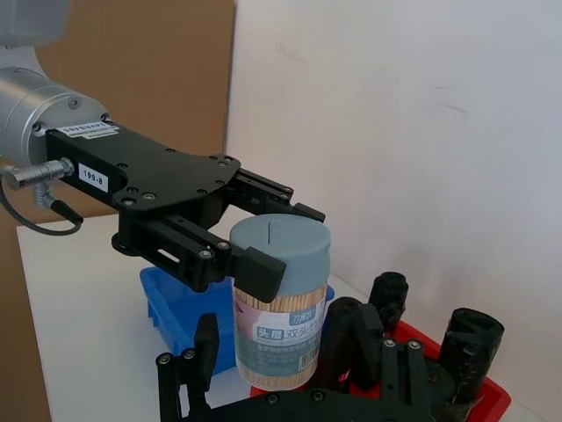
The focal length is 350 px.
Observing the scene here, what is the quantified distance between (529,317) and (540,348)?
39mm

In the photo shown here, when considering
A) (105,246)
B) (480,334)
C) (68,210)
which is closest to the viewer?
(68,210)

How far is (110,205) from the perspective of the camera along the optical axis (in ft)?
0.590

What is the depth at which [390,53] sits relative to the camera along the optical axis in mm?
529

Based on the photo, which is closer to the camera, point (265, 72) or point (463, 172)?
point (463, 172)

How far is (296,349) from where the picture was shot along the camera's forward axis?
0.549 ft

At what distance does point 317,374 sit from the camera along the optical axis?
349 millimetres

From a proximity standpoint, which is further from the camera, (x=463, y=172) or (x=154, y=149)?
(x=463, y=172)

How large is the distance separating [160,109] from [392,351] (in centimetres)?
78.9

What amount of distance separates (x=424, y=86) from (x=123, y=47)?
1.935ft

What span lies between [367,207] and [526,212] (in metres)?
0.238

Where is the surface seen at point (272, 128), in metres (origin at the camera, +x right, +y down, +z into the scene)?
(-0.016, -0.184, 0.770)

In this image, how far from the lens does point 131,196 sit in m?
0.151

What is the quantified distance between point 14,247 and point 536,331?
0.881 meters

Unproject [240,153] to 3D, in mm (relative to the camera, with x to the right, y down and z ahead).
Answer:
(-101, -148, 884)

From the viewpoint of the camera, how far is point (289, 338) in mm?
163

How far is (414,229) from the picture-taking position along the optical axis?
0.543 meters

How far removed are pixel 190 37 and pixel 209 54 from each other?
2.28 inches

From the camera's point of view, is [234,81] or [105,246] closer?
[105,246]

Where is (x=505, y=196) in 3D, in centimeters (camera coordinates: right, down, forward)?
(28.7, -1.9, 43.6)

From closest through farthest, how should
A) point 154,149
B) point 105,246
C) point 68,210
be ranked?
1. point 154,149
2. point 68,210
3. point 105,246

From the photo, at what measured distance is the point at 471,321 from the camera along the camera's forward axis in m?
0.340

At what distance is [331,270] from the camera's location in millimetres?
702
